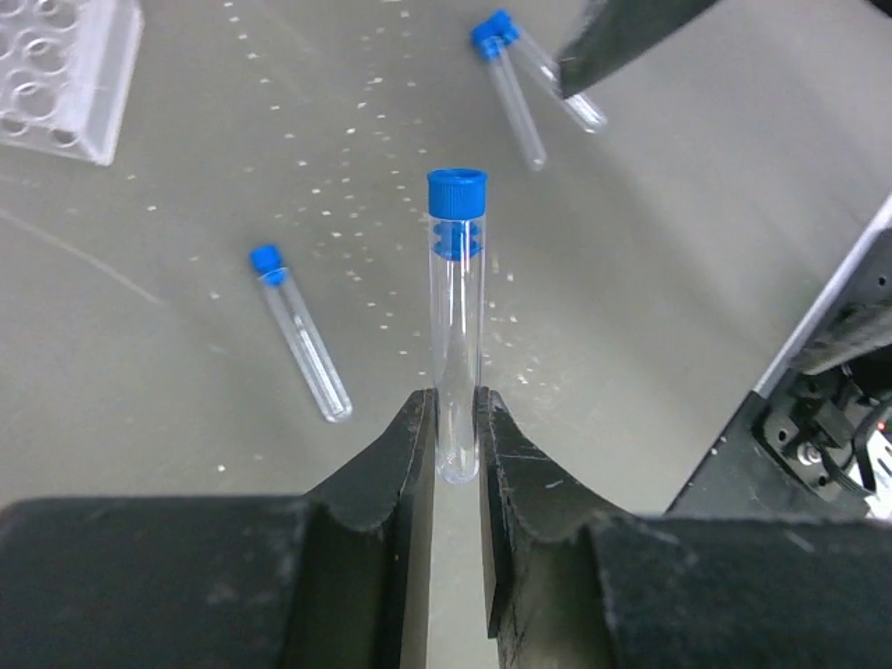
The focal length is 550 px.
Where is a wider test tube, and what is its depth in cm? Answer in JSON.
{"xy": [456, 191], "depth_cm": 11.3}
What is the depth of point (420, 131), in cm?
28.9
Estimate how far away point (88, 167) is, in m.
0.239
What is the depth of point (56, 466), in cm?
22.3
